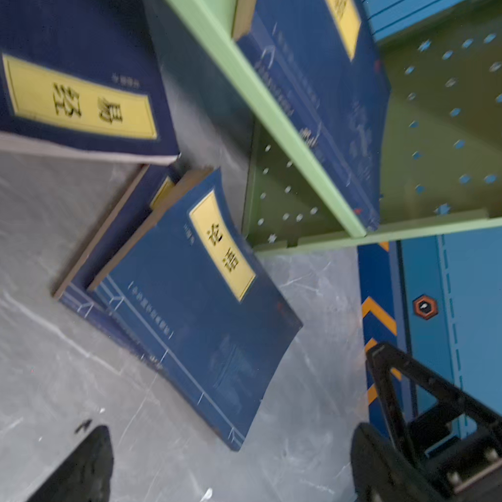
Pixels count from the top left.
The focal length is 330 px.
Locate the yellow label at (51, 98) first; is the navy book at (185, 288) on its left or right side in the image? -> right
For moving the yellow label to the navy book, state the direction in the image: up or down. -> down
